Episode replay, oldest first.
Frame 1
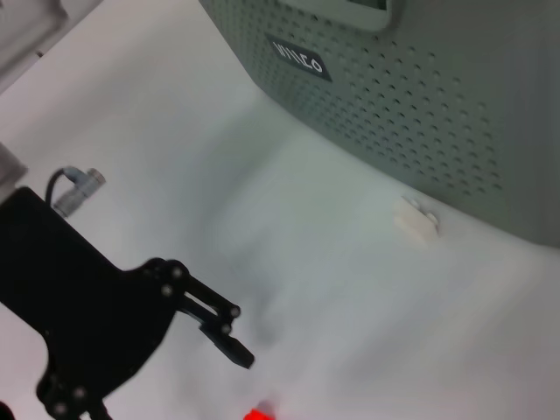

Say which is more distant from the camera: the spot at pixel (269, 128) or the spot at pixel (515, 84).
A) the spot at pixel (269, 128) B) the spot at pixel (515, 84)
A)

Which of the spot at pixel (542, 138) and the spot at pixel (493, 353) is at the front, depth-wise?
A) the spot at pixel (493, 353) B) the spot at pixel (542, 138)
B)

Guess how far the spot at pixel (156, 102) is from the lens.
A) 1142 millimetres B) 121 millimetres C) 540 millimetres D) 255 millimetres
C)

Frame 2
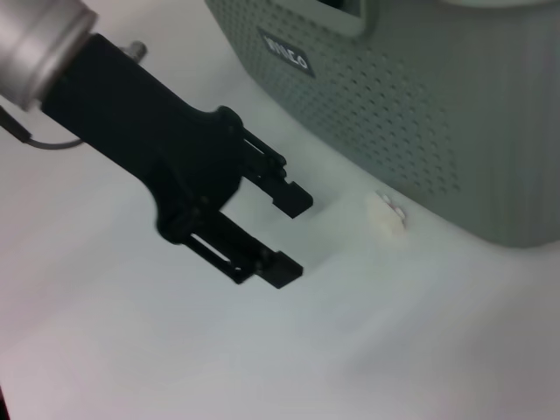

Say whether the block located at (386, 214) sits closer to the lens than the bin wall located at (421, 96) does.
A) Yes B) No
B)

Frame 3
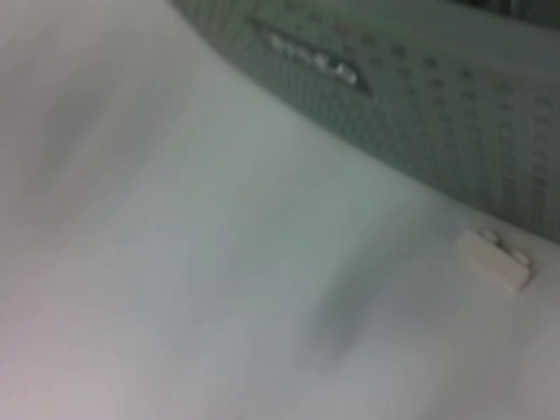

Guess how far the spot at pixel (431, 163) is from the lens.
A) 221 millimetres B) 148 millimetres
A)

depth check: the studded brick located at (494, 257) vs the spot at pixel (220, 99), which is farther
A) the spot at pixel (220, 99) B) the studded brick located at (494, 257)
A)

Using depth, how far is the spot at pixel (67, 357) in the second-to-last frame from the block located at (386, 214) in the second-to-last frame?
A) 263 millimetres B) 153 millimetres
A)

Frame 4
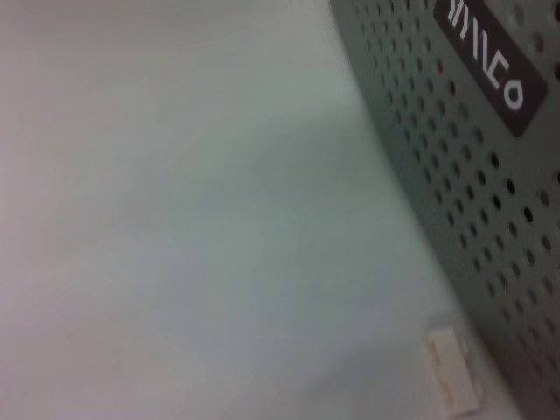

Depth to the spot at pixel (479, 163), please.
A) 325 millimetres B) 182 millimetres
B)

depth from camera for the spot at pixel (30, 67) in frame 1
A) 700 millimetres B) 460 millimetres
A)

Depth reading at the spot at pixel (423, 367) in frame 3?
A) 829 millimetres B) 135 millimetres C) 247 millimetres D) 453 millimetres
C)

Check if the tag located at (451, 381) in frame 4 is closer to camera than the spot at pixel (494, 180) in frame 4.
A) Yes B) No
B)

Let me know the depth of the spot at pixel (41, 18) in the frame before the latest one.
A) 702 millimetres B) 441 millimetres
B)

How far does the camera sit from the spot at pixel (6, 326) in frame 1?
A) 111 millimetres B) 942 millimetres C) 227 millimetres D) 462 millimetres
D)

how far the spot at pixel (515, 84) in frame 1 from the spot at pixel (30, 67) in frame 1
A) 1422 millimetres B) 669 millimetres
B)

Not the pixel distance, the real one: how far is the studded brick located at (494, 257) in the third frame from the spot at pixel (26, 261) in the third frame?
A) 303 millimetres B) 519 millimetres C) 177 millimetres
A)

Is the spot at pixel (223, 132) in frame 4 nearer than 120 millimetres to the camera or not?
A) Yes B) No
B)

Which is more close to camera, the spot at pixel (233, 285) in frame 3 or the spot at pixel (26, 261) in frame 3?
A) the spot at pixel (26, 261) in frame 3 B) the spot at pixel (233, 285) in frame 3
B)

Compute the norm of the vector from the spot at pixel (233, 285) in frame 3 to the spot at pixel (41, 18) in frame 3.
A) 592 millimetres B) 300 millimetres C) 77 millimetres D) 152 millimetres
B)

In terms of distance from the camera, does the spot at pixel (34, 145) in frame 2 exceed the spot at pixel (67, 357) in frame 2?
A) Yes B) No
A)

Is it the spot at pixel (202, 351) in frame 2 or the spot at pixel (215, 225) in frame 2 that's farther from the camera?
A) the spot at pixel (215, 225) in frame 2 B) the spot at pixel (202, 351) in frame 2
B)

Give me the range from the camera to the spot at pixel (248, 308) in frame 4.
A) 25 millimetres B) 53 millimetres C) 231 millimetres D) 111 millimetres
C)

